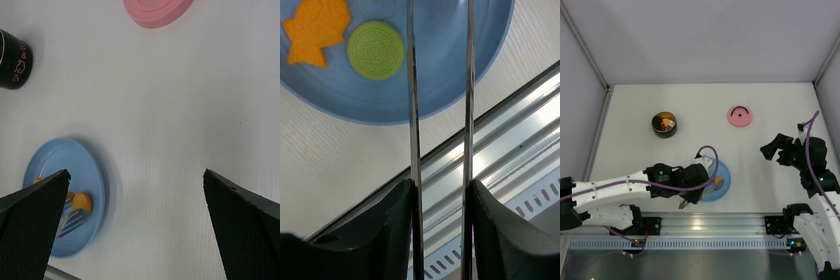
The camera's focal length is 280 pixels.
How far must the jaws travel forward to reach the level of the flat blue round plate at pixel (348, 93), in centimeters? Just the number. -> 10.4
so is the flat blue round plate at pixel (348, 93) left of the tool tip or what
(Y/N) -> Y.
